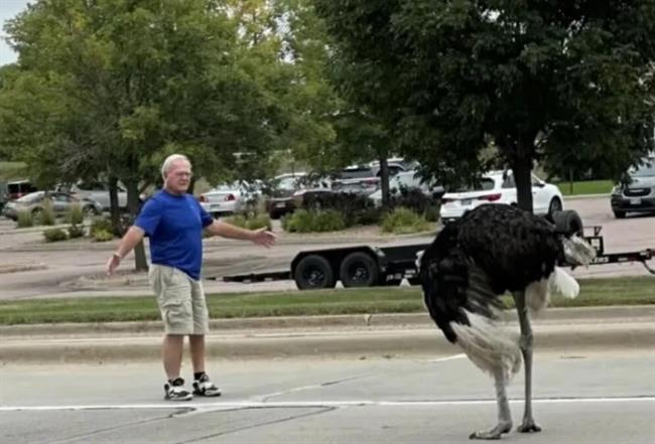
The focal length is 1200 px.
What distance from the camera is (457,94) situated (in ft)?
48.0

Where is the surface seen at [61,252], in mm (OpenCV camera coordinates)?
(-7633, 869, 34375)

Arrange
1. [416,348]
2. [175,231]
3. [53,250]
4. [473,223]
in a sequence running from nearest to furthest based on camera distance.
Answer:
[473,223] < [175,231] < [416,348] < [53,250]

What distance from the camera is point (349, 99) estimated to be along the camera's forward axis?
52.5ft

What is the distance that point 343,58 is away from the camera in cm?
1589

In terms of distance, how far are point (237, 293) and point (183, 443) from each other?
9462mm

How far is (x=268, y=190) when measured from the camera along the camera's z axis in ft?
100.0

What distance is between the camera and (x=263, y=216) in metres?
36.6

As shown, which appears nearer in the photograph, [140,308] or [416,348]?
[416,348]

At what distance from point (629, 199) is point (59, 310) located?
22.4m

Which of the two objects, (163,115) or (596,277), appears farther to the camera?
(163,115)

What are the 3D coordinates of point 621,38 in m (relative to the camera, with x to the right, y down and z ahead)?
(3.50, -2.19, 14.27)

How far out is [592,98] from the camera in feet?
46.9

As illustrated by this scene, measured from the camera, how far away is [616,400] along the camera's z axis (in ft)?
28.2

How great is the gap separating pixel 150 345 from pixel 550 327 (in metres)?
3.89

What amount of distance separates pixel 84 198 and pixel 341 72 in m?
38.2

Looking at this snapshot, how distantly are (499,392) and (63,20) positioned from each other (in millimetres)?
17977

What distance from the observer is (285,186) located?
146 feet

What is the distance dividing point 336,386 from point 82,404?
6.77ft

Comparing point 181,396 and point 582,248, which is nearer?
point 582,248

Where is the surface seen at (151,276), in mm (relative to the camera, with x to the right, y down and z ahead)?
(-1395, 432, 9484)

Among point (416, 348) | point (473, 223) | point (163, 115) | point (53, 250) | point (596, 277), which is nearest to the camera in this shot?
point (473, 223)

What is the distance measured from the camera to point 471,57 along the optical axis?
14172mm
